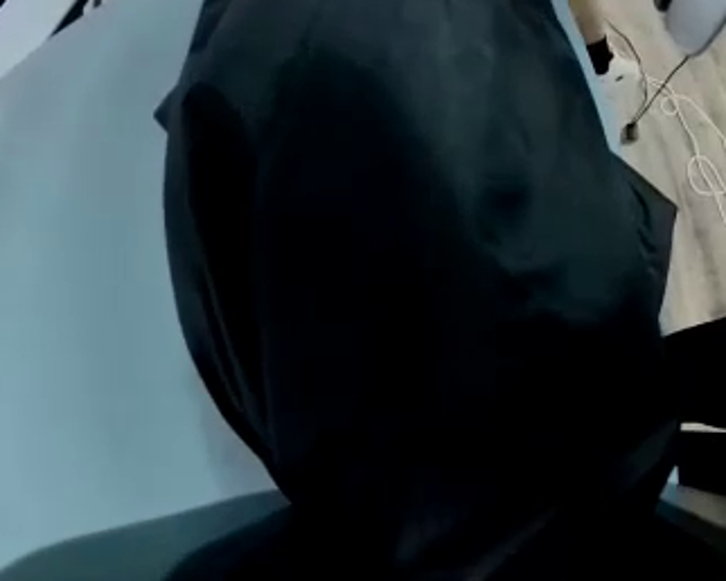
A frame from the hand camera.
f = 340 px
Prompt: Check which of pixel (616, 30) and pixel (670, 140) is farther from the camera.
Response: pixel (616, 30)

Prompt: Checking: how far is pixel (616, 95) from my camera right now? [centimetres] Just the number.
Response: 86.6

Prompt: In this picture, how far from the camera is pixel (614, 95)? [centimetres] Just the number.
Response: 86.8

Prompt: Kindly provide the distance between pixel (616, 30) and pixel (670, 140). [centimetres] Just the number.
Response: 56.0

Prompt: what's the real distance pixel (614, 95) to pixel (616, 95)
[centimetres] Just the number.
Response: 0.9

